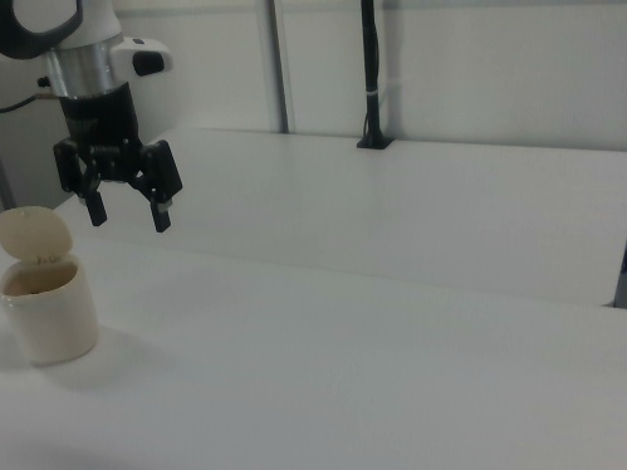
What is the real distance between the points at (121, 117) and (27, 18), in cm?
15.8
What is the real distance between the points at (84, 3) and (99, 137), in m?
0.134
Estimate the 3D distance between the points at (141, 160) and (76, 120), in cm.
8.3
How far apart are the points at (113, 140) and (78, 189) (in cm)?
11.2
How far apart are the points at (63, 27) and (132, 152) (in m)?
0.159
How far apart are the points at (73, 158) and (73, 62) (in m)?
0.143
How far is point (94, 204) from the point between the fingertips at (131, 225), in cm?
5.0
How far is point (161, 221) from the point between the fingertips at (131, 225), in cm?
5.2
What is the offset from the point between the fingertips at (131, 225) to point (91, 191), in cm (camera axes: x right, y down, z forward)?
-4.6, -3.9, -0.4
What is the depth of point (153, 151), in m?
0.808
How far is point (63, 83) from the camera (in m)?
0.768
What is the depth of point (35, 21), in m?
0.672
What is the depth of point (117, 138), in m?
0.808
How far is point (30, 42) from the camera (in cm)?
67.7
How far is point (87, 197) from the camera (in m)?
0.895
